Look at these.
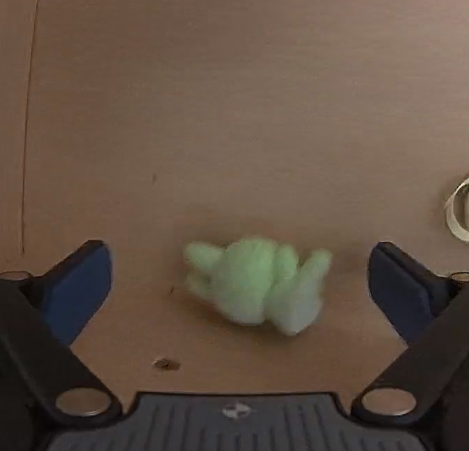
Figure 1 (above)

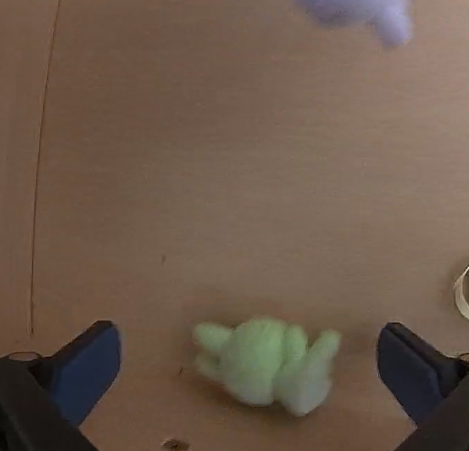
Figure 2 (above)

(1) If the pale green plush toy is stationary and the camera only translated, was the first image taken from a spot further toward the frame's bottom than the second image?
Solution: yes
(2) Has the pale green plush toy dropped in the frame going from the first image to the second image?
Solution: yes
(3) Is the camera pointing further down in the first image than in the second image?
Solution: yes
